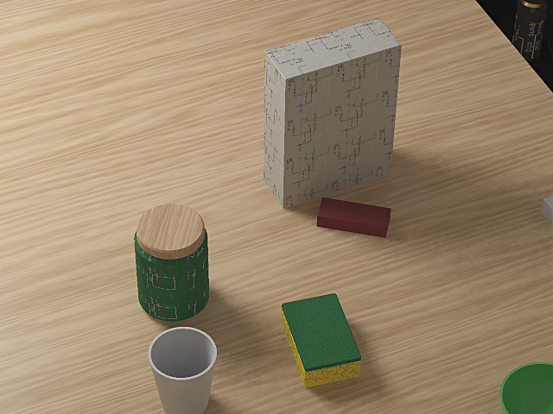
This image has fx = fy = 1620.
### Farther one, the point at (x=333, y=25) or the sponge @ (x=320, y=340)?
the point at (x=333, y=25)

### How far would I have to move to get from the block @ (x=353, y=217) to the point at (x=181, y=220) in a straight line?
0.26 m

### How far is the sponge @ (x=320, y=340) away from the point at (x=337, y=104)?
0.31 m

